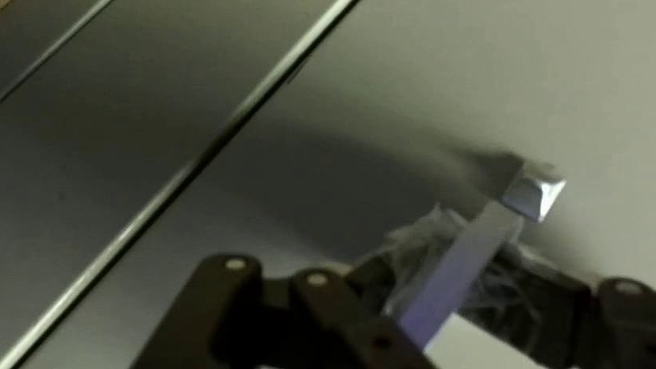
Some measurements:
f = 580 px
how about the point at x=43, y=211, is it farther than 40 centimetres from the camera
no
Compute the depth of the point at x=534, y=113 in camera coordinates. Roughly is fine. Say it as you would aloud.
nineteen centimetres
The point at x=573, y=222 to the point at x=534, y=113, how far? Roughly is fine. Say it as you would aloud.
four centimetres
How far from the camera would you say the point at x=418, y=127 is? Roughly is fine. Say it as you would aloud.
nineteen centimetres
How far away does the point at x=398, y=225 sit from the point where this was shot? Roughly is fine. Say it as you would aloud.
eighteen centimetres
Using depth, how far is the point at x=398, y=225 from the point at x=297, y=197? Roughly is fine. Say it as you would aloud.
three centimetres
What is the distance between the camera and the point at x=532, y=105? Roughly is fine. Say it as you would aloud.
nineteen centimetres
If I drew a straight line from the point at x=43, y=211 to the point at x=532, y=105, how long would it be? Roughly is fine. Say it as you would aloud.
seventeen centimetres
